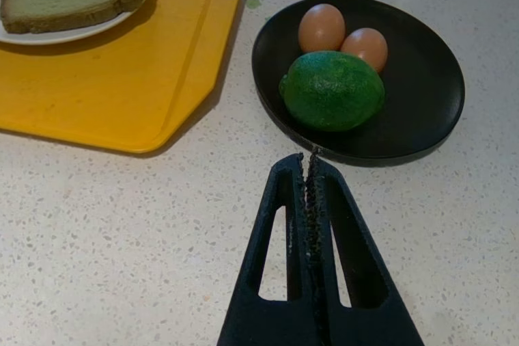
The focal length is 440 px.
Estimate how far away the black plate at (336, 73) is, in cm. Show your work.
Physical span ≈ 20.0 cm
Edges: (254, 44), (459, 117)
Span in pixels = sqrt((459 - 254)^2 + (117 - 44)^2) = 218 px
Distance from the camera = focal length * physical span / span in pixels = 440 * 20.0 / 218 = 40.4 cm
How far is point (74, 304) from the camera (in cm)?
30.7
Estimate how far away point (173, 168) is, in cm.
36.4
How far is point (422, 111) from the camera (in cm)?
40.6
